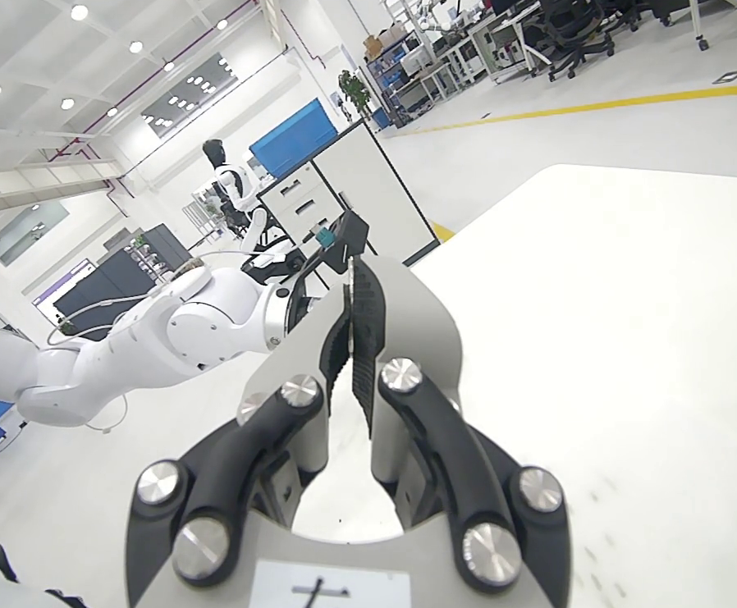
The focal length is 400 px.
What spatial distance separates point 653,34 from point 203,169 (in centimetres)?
579.3

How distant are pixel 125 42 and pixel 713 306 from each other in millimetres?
6789

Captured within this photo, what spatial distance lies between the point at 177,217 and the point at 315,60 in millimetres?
3388

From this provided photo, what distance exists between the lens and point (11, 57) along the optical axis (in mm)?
3537

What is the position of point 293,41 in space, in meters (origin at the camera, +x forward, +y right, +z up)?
(5.901, -1.147, 4.230)

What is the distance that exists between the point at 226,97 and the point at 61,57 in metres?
2.353

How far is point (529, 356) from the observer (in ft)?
1.271

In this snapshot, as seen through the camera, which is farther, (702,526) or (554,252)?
(554,252)

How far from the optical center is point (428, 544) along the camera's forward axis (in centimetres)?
6.4

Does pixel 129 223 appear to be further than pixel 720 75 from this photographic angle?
Yes

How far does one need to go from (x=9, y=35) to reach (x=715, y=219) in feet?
18.251

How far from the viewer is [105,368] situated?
17.34 inches

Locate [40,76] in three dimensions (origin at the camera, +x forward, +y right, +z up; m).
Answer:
(4.160, -4.042, 2.823)

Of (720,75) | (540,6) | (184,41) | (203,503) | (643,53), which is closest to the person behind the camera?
(203,503)

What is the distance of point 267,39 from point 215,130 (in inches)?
67.06

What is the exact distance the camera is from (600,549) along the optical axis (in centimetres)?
24.1

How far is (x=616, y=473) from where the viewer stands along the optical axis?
0.268 meters

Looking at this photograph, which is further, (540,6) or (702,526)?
(540,6)

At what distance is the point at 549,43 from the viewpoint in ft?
13.714

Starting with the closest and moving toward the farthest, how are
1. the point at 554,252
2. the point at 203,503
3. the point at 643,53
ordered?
the point at 203,503, the point at 554,252, the point at 643,53

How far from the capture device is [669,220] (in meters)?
0.410

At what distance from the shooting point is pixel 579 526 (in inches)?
10.10

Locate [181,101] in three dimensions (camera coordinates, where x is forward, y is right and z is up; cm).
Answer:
(590.4, -299.4, 332.5)
